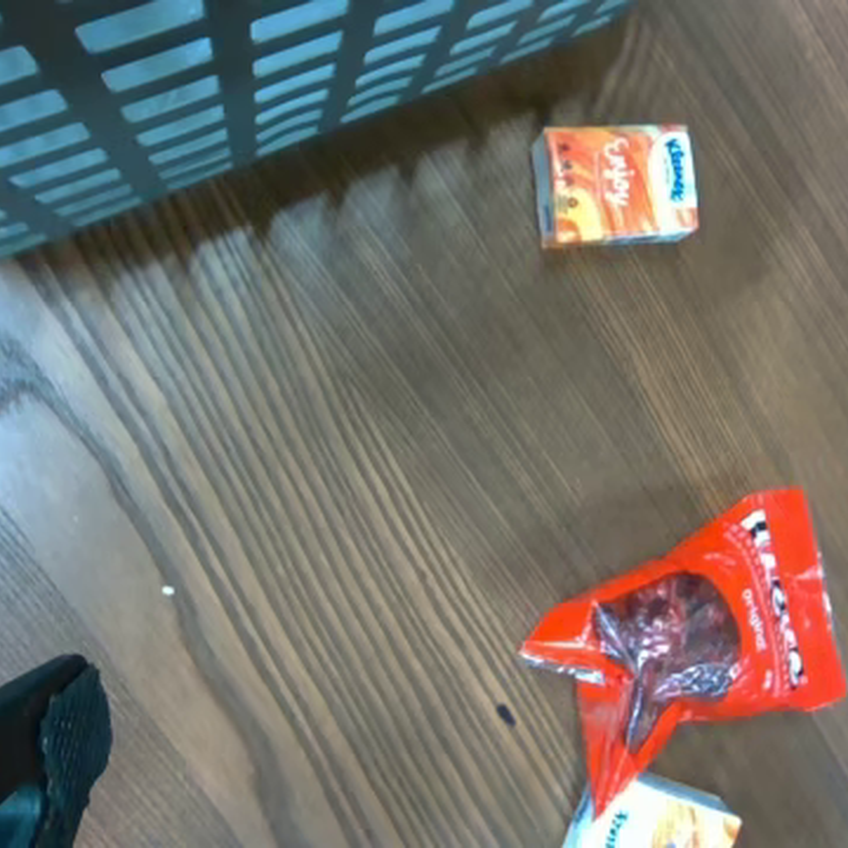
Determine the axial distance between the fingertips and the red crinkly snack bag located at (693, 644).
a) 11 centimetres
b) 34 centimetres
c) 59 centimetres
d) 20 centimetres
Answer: d
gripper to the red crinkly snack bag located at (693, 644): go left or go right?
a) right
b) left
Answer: a
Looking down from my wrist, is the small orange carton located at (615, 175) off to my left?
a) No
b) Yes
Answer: a
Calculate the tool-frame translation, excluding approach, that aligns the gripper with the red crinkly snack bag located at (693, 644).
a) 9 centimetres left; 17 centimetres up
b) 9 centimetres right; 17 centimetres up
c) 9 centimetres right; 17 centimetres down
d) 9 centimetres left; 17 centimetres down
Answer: c
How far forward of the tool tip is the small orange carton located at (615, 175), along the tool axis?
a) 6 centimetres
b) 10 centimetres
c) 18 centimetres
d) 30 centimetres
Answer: d
